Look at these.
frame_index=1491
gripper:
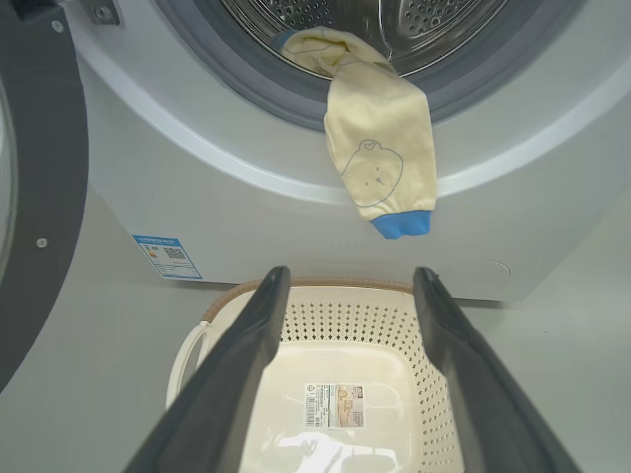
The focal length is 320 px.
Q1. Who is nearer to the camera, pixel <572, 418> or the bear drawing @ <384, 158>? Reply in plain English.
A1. Comparing pixel <572, 418> and the bear drawing @ <384, 158>, the smaller distance from the camera belongs to the bear drawing @ <384, 158>.

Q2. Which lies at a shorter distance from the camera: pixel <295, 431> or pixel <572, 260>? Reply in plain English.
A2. Checking pixel <295, 431> against pixel <572, 260>, the one with less depth is pixel <295, 431>.

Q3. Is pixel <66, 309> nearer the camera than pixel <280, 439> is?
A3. nope

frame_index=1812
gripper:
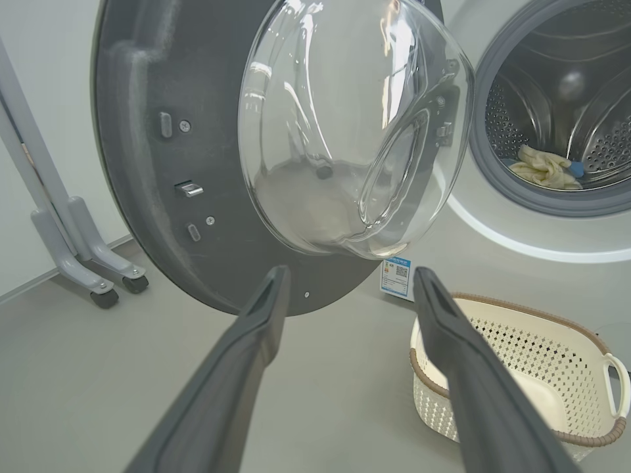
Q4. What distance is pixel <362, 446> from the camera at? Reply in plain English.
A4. The estimated depth of pixel <362, 446> from the camera is 518 mm.

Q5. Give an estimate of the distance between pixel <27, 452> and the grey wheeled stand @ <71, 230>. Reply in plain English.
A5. Taking depth into account, pixel <27, 452> and the grey wheeled stand @ <71, 230> are 513 mm apart.

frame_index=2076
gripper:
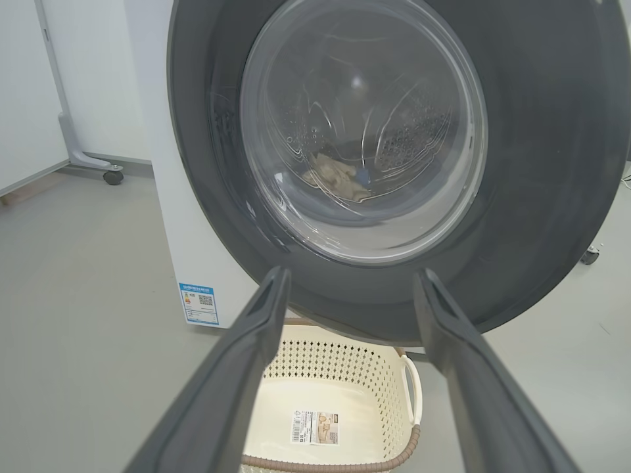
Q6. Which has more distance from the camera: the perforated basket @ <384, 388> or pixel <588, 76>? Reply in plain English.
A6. Of pixel <588, 76> and the perforated basket @ <384, 388>, the one sitting further away is the perforated basket @ <384, 388>.

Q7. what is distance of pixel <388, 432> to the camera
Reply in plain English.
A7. In camera coordinates, pixel <388, 432> has a depth of 505 mm.

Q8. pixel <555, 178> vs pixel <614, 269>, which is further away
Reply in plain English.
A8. As for pixel <555, 178> and pixel <614, 269>, the farther away is pixel <614, 269>.

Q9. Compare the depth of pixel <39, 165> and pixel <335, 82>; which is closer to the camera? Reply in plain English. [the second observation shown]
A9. Between pixel <39, 165> and pixel <335, 82>, the lens is nearest to pixel <335, 82>.

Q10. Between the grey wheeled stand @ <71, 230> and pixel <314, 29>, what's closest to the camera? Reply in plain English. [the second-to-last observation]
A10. Of the grey wheeled stand @ <71, 230> and pixel <314, 29>, the camera is closer to pixel <314, 29>.

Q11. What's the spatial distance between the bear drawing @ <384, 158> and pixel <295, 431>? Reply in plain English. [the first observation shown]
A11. The distance of the bear drawing @ <384, 158> from pixel <295, 431> is about 356 mm.

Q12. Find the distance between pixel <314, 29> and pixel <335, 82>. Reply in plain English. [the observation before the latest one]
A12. The actual distance between pixel <314, 29> and pixel <335, 82> is close to 40 mm.

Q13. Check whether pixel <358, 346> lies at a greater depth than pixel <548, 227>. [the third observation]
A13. yep

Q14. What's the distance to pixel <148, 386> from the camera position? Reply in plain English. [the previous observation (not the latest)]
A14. The photo places pixel <148, 386> at a depth of 661 mm.

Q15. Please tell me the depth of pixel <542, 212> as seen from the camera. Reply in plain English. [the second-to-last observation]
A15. In camera coordinates, pixel <542, 212> has a depth of 496 mm.

